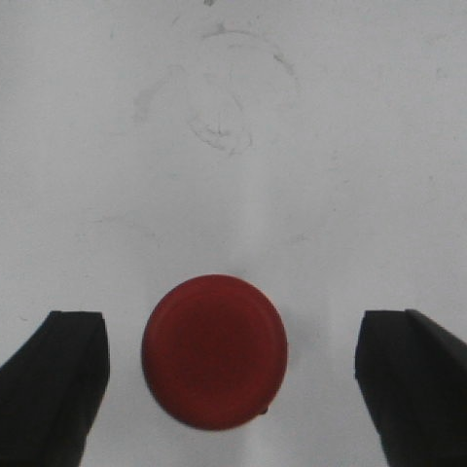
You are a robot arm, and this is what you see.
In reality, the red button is 0.044 meters wide.
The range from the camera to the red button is 0.149 meters.
